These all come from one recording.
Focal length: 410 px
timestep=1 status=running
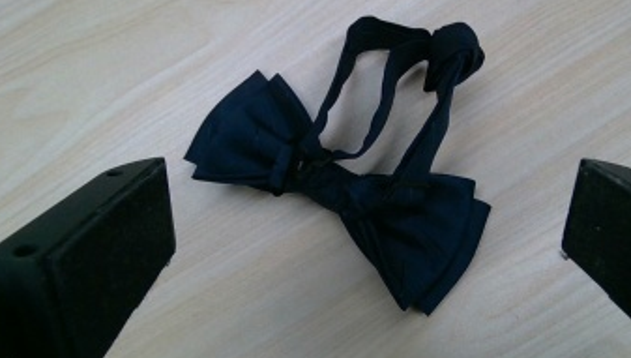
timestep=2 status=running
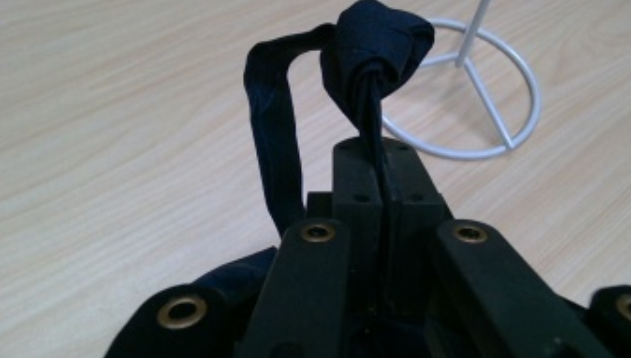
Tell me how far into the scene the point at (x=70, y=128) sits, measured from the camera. Maybe 27.5 cm.
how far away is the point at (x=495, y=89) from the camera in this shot That's 30.4 cm.
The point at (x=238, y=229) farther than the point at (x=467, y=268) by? 17.9 cm farther.
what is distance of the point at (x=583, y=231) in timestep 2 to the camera Estimated at 25.0 cm.
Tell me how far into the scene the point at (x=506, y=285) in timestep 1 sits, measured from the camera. Around 15.0 cm.
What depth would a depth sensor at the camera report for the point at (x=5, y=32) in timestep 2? I'd say 31.4 cm.
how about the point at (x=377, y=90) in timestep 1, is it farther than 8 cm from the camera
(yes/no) yes
